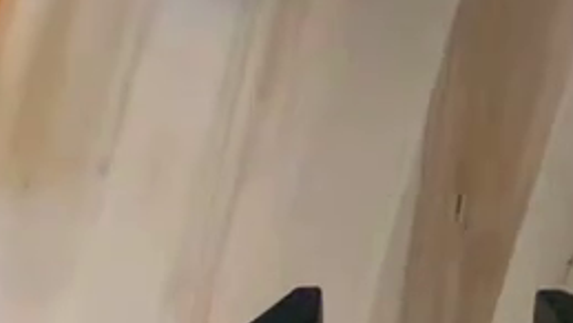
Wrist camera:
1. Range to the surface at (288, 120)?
11.2 inches.
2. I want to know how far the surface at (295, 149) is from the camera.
11.1 inches.
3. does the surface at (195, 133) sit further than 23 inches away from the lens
Nope.
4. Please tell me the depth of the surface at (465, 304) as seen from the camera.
9.7 inches.
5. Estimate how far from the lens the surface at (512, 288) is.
9.4 inches.
